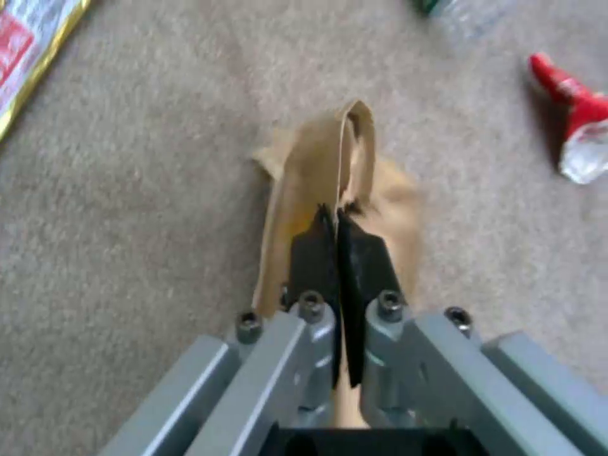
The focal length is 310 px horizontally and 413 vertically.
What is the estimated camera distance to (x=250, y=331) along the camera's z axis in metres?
0.087

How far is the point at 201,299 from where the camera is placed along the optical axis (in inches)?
6.00

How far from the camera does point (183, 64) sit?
0.532 ft

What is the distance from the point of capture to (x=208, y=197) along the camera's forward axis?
16.0cm

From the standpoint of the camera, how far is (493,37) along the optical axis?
1.031 ft

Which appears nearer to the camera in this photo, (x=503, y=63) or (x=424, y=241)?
(x=424, y=241)

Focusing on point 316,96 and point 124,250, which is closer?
point 124,250

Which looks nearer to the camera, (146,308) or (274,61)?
(146,308)

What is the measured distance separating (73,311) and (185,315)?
0.044 metres

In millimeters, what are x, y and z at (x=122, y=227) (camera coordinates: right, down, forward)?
(-84, -1, 140)

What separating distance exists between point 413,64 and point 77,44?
0.224 m

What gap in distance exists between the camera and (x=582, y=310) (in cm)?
32.9

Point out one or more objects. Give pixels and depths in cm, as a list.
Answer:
- crumpled brown paper [304, 166]: 16.2 cm

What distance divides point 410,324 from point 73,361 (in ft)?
0.439

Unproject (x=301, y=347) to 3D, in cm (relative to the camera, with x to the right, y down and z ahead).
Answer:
(-0.1, 2.3, 8.1)

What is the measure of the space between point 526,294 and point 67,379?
13.50 inches

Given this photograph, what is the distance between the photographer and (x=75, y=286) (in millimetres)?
129

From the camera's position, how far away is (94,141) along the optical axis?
0.139 meters
